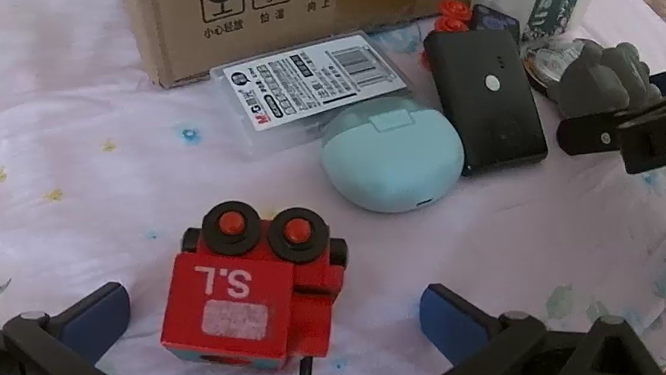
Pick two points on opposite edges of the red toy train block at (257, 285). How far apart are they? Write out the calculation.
Real size ≈ 4.8 cm
Endpoints: (173, 270), (333, 300)
Apparent size = sqrt((333 - 173)^2 + (300 - 270)^2) = 163 px
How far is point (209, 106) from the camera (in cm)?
20.4
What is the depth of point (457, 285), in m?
0.15
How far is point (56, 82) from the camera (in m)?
0.21
